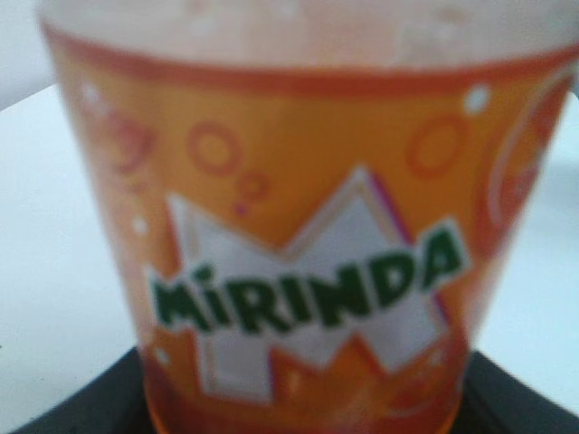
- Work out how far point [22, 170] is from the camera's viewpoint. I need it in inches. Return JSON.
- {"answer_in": 13.8}
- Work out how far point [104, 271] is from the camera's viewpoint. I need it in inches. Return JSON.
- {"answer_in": 10.4}
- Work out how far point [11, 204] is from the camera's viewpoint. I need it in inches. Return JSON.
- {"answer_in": 12.5}
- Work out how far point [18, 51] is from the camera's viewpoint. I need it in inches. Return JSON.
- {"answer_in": 16.1}
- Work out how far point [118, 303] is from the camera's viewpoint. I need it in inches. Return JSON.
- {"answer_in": 9.6}
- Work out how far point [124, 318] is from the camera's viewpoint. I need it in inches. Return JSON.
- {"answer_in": 9.3}
